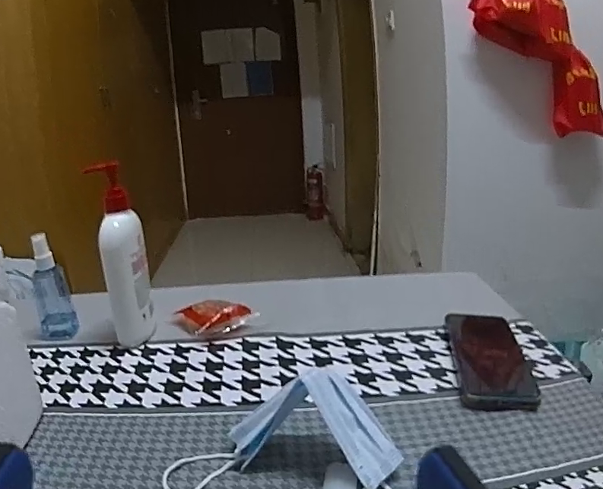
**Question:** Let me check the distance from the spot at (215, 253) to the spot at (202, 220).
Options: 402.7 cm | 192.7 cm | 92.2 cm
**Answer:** 92.2 cm

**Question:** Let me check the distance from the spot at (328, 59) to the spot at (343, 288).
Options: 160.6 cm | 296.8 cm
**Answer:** 296.8 cm

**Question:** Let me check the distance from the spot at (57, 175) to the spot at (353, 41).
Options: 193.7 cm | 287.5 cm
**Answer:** 193.7 cm

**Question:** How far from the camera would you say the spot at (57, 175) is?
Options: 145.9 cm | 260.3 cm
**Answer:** 145.9 cm

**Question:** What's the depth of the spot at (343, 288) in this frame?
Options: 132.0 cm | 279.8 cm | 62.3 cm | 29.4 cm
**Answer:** 62.3 cm

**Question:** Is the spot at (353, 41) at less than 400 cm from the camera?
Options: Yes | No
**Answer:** Yes

